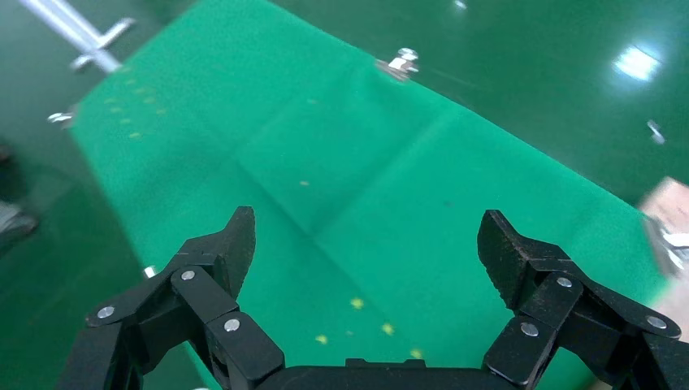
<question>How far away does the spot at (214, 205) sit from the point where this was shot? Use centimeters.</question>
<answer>63.7</answer>
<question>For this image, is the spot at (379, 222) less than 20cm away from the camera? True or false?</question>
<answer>false</answer>
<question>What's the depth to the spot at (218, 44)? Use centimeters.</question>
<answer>80.4</answer>
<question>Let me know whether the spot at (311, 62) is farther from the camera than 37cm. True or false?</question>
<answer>true</answer>
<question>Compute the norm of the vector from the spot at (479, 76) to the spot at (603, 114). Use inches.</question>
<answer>7.0</answer>
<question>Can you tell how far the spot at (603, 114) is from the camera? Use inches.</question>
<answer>18.8</answer>
